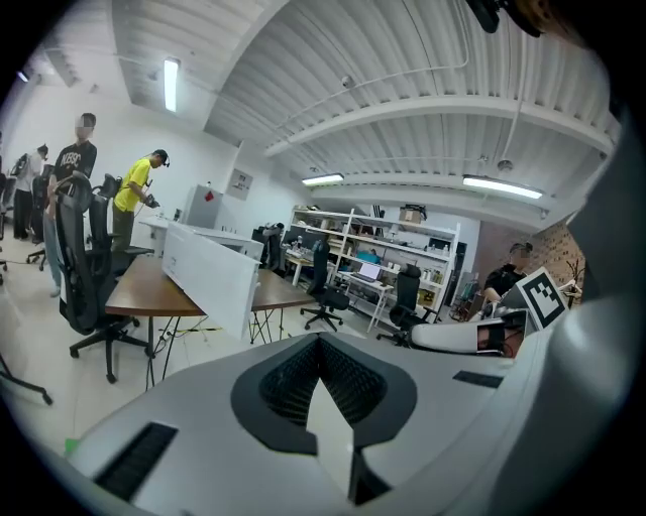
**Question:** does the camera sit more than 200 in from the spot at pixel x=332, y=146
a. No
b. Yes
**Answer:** a

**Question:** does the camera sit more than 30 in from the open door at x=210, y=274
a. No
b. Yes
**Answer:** a

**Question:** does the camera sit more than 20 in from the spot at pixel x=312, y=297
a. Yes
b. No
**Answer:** a

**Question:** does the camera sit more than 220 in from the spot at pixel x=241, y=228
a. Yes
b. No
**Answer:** b

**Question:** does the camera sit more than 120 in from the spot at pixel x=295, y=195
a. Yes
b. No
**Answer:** a

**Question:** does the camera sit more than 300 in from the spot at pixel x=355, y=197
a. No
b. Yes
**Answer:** a

